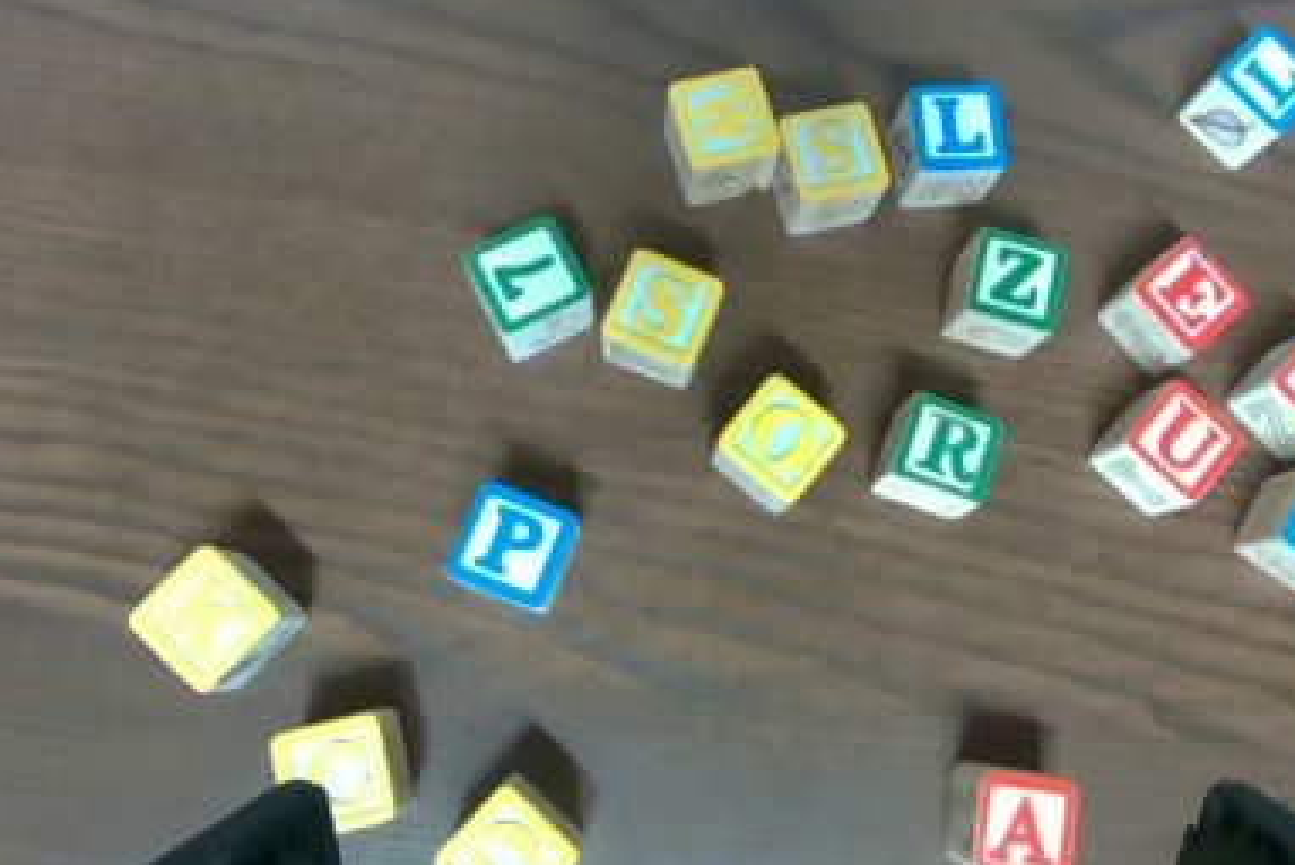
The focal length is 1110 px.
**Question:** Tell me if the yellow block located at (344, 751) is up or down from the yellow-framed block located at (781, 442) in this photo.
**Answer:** down

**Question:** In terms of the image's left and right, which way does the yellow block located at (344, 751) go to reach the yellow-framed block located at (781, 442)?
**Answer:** right

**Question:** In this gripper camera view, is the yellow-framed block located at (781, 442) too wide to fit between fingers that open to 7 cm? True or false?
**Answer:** false

